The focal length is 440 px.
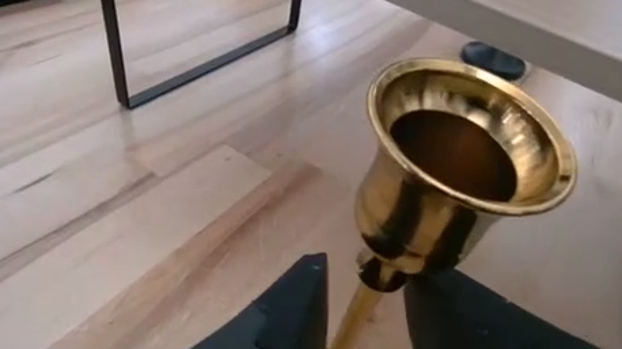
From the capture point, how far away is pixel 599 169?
14.63 inches

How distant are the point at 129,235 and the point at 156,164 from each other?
58 millimetres

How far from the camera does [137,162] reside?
10.98 inches

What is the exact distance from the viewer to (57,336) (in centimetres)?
19.1

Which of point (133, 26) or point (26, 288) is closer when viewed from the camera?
point (26, 288)

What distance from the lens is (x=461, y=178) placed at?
84mm

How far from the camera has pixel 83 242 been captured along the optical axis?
22.9 centimetres

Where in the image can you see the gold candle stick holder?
[454, 178]

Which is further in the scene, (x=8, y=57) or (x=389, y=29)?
(x=389, y=29)

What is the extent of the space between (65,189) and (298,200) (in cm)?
13.4

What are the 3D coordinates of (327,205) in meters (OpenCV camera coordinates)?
(0.011, 0.020, 0.279)

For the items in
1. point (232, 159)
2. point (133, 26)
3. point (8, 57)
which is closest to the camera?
point (232, 159)

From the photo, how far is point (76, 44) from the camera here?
1.205 ft

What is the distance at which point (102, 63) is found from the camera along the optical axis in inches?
13.87

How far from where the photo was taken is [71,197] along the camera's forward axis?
25.0 centimetres

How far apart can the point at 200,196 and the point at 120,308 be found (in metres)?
0.08

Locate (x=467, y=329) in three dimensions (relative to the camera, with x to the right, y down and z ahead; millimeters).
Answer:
(25, 24, 67)

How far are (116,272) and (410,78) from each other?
7.52 inches
